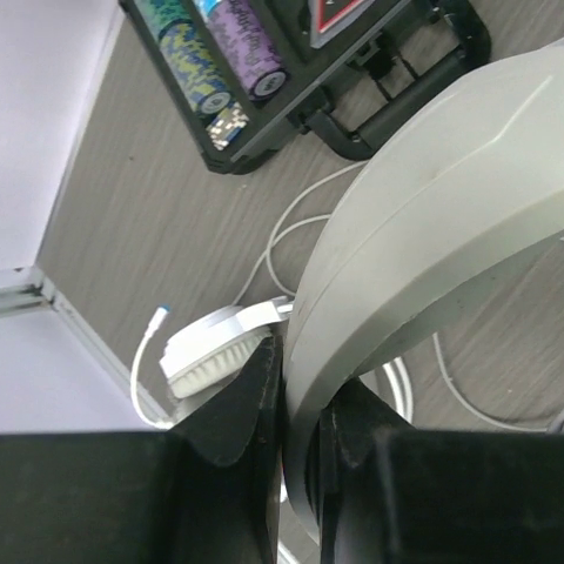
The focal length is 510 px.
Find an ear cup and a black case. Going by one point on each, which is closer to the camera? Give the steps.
Ear cup: at (221, 363), depth: about 42.1 cm
Black case: at (326, 69), depth: about 37.1 cm
Compare the depths: 37.1 < 42.1
Answer: black case
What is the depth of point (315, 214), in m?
0.450
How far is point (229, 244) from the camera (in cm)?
50.6
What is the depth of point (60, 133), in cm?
60.0
